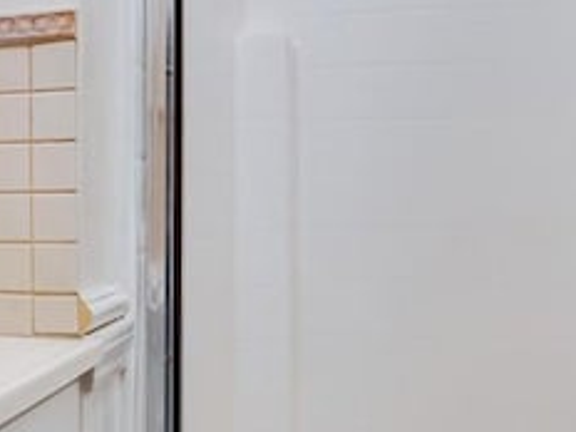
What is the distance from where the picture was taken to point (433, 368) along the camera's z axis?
1.77 meters

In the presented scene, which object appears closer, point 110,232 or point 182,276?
point 110,232

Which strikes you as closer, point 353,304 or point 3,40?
point 3,40

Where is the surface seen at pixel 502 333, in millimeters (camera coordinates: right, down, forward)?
(408, 219, 1760)

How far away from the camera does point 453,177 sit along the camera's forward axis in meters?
1.75

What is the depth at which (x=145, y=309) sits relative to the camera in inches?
40.1

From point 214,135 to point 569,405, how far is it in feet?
2.82

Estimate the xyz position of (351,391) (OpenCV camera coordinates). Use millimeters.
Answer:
(116, 345, 1785)

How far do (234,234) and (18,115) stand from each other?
0.89 meters

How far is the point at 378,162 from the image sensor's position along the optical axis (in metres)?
1.75

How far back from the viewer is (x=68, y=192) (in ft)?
2.79

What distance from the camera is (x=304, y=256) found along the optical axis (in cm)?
178

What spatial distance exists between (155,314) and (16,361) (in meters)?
0.31

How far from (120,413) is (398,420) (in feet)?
3.03

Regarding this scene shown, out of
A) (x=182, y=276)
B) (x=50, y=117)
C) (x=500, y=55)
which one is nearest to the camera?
(x=50, y=117)

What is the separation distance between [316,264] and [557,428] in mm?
537

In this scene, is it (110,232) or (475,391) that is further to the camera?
(475,391)

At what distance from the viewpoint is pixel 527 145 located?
1729mm

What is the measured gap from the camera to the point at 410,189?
1.75m

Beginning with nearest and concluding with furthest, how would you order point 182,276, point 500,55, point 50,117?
point 50,117, point 182,276, point 500,55

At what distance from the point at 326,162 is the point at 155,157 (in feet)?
2.57

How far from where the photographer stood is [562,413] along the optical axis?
69.2 inches

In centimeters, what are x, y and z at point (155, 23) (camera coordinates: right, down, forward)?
(-17, -24, 100)
